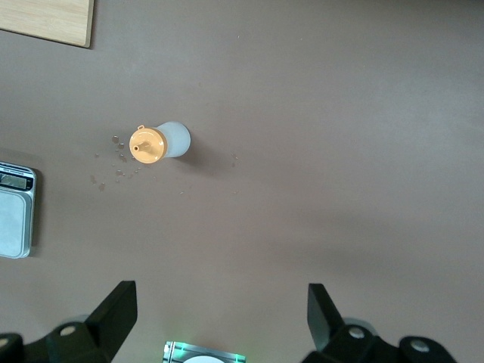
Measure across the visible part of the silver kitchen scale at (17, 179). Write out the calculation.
Actual size ≈ 19.7 cm
Edge pixels: (17, 165), (17, 258)
Apparent size = 258 - 165 = 93 px
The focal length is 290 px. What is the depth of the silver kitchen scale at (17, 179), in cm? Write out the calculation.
Depth = focal length · actual size / apparent size = 290 · 19.7 / 93 = 61.4 cm
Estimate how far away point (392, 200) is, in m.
0.611
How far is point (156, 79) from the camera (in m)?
0.570
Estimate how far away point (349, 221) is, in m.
0.622
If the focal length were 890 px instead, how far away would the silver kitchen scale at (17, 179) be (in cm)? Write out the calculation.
Depth = focal length · actual size / apparent size = 890 · 19.7 / 93 = 188.5 cm
